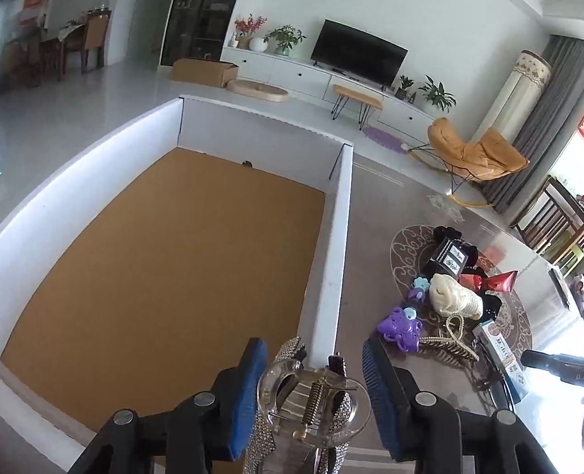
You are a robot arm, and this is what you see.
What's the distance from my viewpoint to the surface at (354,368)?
About 26.8 centimetres.

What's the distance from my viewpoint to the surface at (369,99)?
About 243.9 centimetres.

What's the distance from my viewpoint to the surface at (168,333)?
About 23.7 centimetres.

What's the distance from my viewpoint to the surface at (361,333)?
About 30.3 centimetres.

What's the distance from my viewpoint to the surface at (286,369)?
About 12.1 centimetres.

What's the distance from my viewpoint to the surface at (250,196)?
About 41.7 centimetres.

